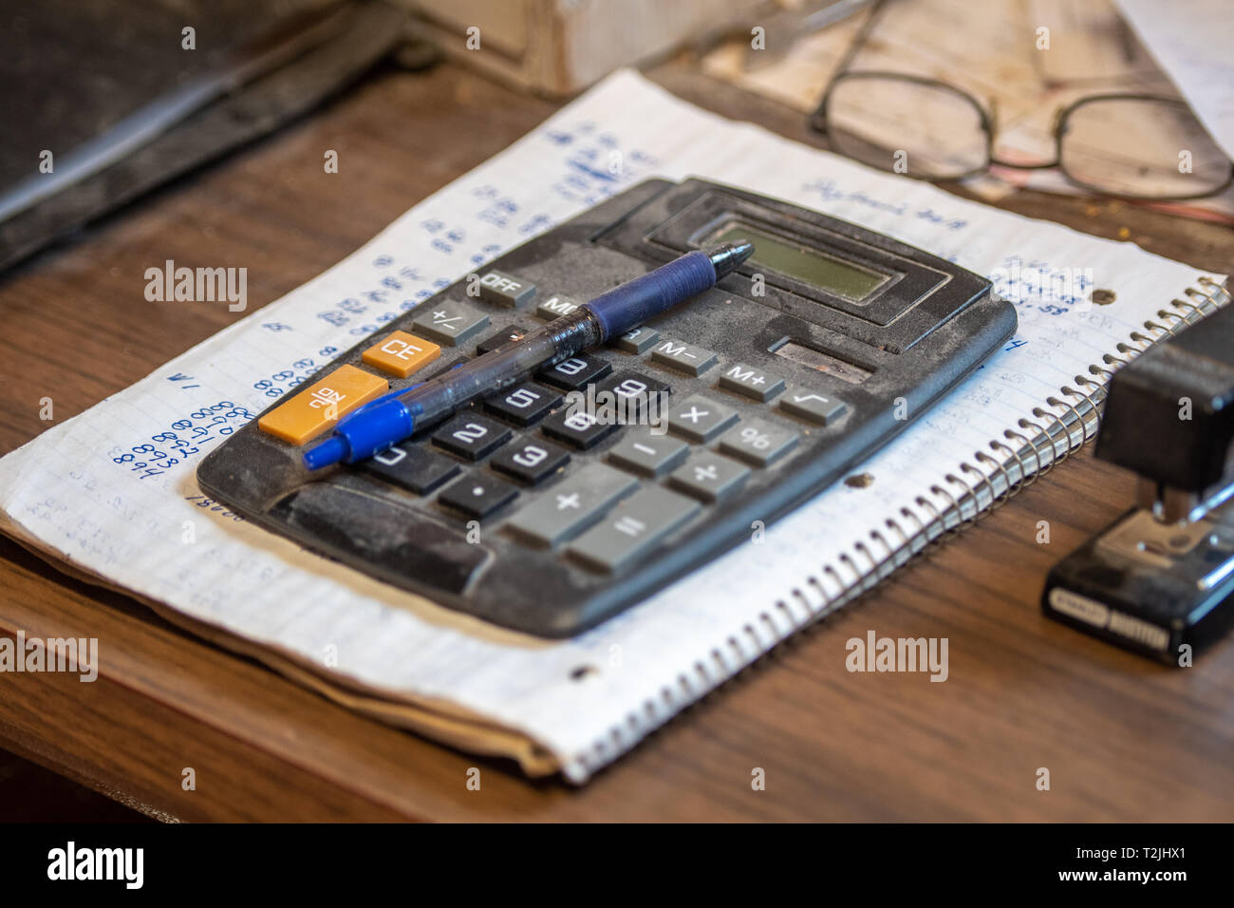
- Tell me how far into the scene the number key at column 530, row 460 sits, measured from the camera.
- Somewhere near 53.0 centimetres.
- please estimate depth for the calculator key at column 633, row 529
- I'd estimate 50.7 centimetres.
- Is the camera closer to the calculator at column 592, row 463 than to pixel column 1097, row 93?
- yes
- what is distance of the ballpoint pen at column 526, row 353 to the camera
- 56.1 centimetres, roughly.
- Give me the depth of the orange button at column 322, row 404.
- About 55.8 centimetres from the camera.
